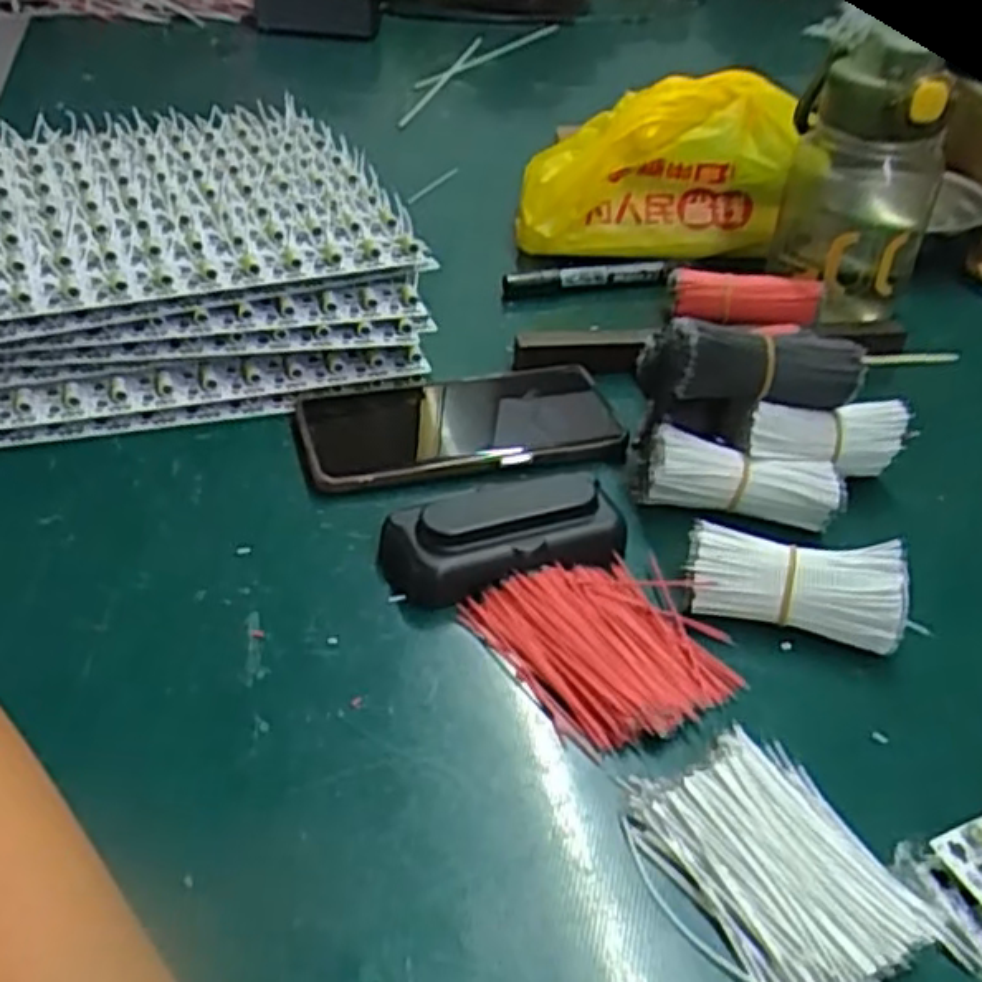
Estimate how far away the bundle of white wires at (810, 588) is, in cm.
41.6
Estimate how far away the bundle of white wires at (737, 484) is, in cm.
46.4
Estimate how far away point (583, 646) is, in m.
0.391
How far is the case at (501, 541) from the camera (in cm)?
43.7
